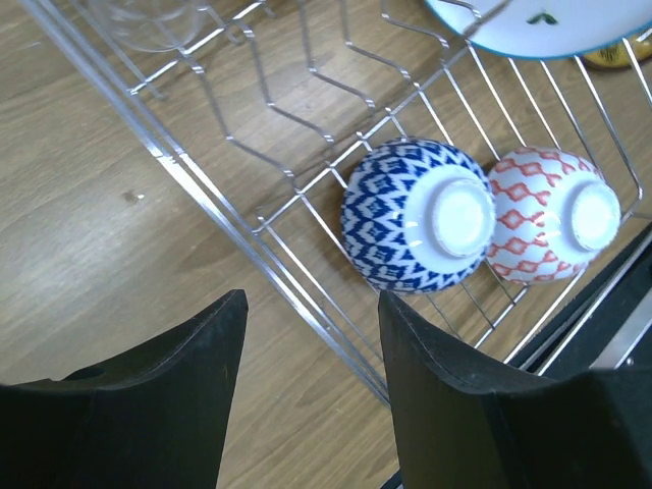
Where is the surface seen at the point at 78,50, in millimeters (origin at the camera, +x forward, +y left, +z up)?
(237, 150, 120)

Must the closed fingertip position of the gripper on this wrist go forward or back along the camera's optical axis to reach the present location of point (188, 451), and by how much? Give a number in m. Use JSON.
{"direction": "back", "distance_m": 0.059}

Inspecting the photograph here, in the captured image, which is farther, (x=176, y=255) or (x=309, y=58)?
(x=309, y=58)

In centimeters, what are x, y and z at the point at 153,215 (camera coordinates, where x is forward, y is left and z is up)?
(26.1, 11.5, 2.2)

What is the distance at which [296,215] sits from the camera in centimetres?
29.5

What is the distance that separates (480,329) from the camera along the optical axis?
1.185 feet

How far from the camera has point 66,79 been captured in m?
0.24

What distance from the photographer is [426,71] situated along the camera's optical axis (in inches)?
12.71

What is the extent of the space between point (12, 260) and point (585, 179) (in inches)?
15.12

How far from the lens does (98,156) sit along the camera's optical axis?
24.8 cm

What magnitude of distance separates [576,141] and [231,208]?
336mm

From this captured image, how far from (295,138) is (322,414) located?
0.698 ft

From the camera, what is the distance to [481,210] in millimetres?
249

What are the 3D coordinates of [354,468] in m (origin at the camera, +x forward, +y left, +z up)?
(0.327, -0.021, -0.181)

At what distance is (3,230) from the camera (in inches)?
9.22

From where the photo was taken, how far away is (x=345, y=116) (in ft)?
0.99

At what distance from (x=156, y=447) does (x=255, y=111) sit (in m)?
0.25

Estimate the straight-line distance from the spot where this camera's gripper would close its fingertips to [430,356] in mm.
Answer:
70

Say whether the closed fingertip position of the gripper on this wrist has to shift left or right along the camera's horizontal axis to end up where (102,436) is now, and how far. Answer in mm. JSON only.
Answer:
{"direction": "left", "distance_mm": 26}

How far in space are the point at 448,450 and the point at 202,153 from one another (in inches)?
9.81

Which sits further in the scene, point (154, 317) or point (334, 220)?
point (334, 220)

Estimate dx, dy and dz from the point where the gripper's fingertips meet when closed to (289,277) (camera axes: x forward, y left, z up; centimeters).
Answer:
(14.7, 2.2, -0.2)

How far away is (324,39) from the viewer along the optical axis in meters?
0.29

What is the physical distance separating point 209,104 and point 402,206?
0.15 metres
